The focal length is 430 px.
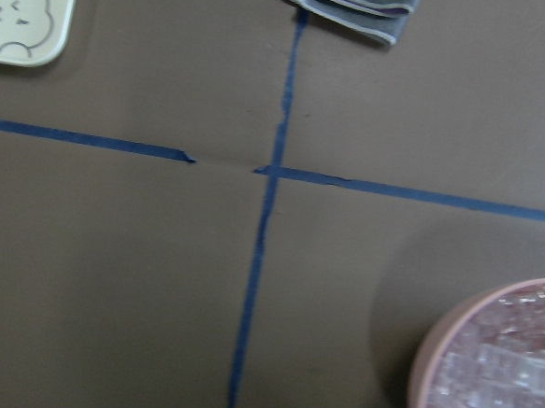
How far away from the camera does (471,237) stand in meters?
0.405

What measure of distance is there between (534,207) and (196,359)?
1.126 feet

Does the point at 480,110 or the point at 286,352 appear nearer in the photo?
the point at 286,352

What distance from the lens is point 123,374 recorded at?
1.255ft

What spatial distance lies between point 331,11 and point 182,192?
0.725 ft

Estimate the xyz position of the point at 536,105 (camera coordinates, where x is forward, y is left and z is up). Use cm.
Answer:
(41.8, -25.5, 9.5)

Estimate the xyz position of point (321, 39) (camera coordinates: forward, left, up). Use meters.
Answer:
(0.413, -0.047, 0.158)

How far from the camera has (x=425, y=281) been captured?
15.76 inches

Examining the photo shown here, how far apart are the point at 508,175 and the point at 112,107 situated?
37.8 centimetres

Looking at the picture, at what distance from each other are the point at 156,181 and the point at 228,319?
14.2 cm

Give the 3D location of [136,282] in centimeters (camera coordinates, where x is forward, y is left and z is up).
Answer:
(38.9, 12.3, -7.1)

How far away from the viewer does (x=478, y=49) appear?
0.420m

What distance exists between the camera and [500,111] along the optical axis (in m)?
0.416

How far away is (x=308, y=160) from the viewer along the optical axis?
0.404 metres

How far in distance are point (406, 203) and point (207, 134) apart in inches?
7.74

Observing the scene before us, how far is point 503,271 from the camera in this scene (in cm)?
40.4

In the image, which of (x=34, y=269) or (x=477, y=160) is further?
(x=477, y=160)

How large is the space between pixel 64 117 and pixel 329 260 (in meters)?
0.277

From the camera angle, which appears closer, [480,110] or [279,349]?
[279,349]

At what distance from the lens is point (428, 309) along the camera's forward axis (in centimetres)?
39.8

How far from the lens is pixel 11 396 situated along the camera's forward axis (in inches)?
14.83
